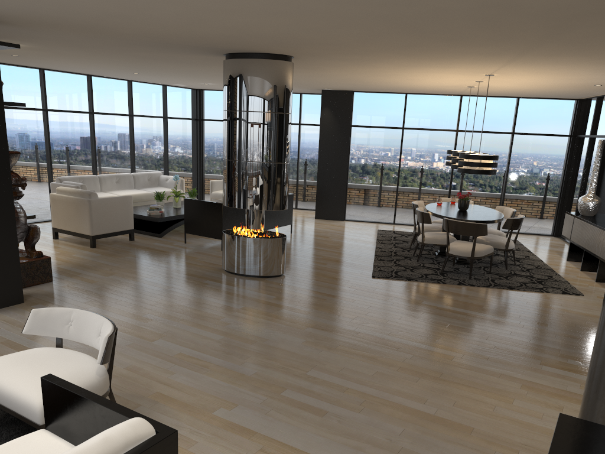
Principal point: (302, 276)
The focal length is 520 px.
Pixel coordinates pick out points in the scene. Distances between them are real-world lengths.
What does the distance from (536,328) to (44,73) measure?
906 centimetres

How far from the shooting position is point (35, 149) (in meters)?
9.50

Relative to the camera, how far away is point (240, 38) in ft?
16.9

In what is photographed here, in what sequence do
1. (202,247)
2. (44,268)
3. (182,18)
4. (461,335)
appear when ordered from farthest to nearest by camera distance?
(202,247) → (44,268) → (461,335) → (182,18)

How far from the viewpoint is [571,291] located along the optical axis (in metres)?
6.85

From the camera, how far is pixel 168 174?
40.2 feet

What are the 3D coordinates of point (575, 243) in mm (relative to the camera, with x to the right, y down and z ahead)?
(4383, -542, 8385)

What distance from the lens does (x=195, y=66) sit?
308 inches

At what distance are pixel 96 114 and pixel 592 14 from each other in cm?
930

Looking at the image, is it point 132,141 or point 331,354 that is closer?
point 331,354

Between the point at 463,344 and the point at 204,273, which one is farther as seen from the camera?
the point at 204,273

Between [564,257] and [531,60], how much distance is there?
438 centimetres

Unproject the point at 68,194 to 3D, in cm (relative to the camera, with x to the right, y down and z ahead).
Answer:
(-364, -128, 812)

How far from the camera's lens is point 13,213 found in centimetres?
523

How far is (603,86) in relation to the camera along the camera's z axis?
7.78m

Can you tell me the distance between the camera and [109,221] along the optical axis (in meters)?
8.16

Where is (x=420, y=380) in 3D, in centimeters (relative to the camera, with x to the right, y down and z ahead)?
(95, 83, 419)

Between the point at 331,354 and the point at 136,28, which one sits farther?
the point at 136,28

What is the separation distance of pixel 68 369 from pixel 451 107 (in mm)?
9666

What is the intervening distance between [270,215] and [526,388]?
590 cm

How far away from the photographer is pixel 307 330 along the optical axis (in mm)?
5114

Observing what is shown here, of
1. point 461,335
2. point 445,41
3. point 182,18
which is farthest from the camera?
point 461,335

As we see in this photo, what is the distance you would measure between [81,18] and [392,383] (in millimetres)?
4083
